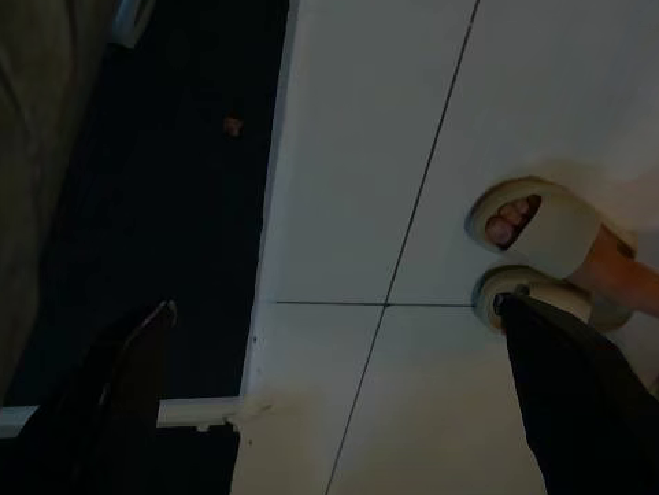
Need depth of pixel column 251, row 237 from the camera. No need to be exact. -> It's 25 in away.
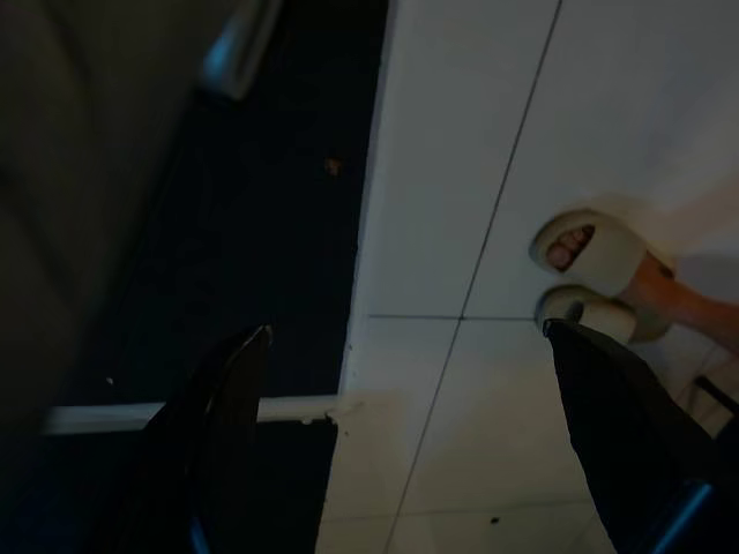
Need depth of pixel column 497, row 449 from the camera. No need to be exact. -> It's 34 in away.
